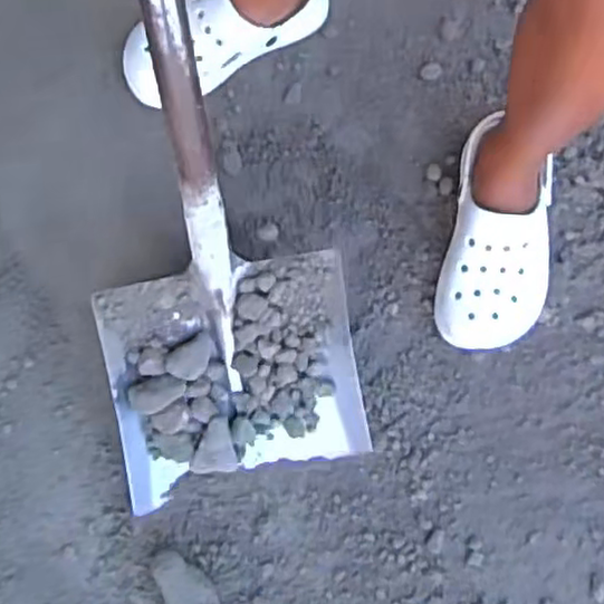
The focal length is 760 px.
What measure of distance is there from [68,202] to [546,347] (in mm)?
529

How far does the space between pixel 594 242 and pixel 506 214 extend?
0.496 ft

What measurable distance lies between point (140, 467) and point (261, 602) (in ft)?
0.575

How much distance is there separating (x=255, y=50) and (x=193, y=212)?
26.0 centimetres

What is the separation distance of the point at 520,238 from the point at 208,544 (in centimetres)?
42.6

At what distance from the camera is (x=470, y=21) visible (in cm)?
88.4

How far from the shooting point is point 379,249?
2.695ft

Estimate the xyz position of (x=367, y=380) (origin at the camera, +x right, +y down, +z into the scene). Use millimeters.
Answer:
(67, 80, 788)

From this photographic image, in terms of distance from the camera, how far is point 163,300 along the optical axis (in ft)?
2.315

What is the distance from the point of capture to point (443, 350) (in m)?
0.804

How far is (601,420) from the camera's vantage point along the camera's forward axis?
32.41 inches

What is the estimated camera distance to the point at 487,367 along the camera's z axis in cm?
80.8

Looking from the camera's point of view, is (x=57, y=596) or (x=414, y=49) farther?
(x=414, y=49)

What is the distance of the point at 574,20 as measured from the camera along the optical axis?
41.0cm

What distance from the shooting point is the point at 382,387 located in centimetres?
78.8

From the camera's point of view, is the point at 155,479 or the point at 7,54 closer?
the point at 155,479

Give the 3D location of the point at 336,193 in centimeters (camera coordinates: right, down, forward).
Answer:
(3.8, -11.8, 83.1)

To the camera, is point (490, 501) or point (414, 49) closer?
point (490, 501)

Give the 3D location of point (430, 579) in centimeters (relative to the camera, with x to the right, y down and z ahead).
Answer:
(12.5, 27.0, 76.2)

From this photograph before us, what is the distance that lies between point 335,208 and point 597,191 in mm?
290

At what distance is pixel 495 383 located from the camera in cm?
80.8
